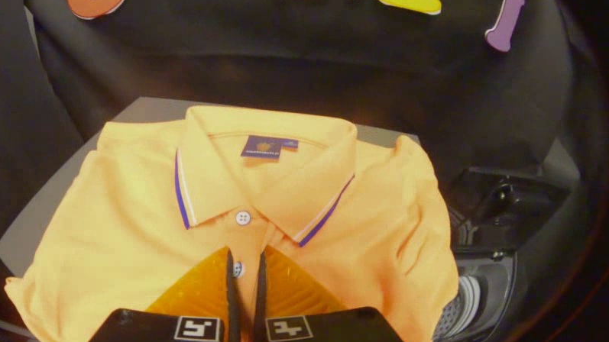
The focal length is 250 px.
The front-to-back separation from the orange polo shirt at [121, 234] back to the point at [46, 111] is 333 millimetres.
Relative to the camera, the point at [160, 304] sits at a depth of 72 millimetres.
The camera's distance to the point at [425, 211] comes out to 175 millimetres.
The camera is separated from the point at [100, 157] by 154 millimetres.
